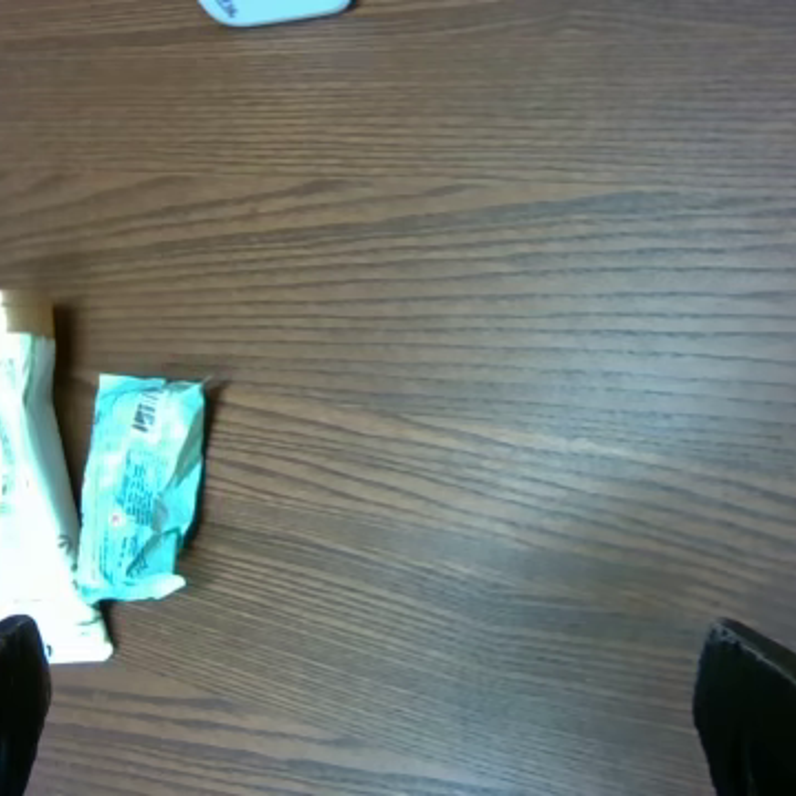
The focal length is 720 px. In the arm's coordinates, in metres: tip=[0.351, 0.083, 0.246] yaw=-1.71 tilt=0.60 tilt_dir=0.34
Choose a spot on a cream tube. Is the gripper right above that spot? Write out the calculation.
Cream tube: at (7, 317)
Going straight down, the gripper lands at: (534, 519)
Offset right in the image ≈ -0.281 m
Offset up in the image ≈ 0.107 m
Image right, in the arm's axes = (cos(yaw), sin(yaw)) = (cos(-1.71), sin(-1.71)) = (-0.139, -0.990)
Image up, in the arm's axes = (-sin(yaw), cos(yaw)) = (0.990, -0.139)
Move = offset right · image right + offset up · image up = -0.281 · (-0.139, -0.990) + 0.107 · (0.990, -0.139) = (0.145, 0.263) m
Goal = tip + move = (0.351, 0.083) + (0.145, 0.263) = (0.496, 0.346) m
Distance to move = √(0.145² + 0.263²) = 0.300 m
Lined up (within 0.02 m)? 0.300 ≥ 0.02, so no
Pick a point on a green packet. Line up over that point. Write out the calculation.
Green packet: at (149, 410)
Going straight down, the gripper lands at: (534, 519)
Offset right in the image ≈ -0.189 m
Offset up in the image ≈ 0.053 m
Image right, in the arm's axes = (cos(yaw), sin(yaw)) = (cos(-1.71), sin(-1.71)) = (-0.139, -0.990)
Image up, in the arm's axes = (-sin(yaw), cos(yaw)) = (0.990, -0.139)
Move = offset right · image right + offset up · image up = -0.189 · (-0.139, -0.990) + 0.053 · (0.990, -0.139) = (0.079, 0.180) m
Goal = tip + move = (0.351, 0.083) + (0.079, 0.180) = (0.430, 0.263) m
Distance to move = √(0.079² + 0.180²) = 0.197 m
Lined up before the move (within 0.02 m)? 0.197 ≥ 0.02, so no
